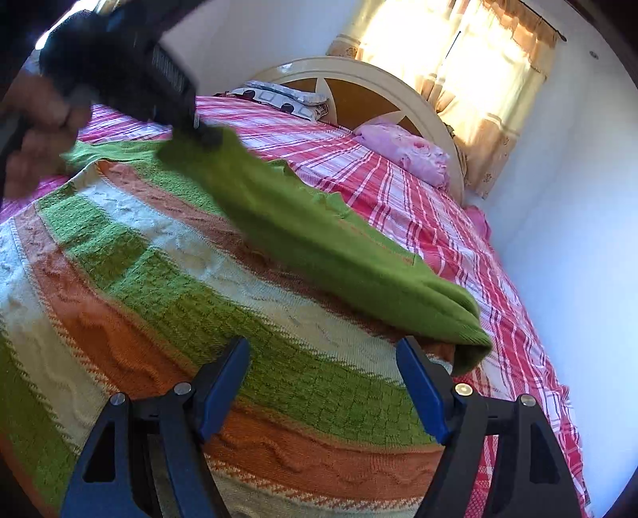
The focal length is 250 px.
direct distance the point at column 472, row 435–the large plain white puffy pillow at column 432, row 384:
no large plain white puffy pillow visible
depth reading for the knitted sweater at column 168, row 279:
5.0 inches
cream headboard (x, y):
column 359, row 76
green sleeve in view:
yes
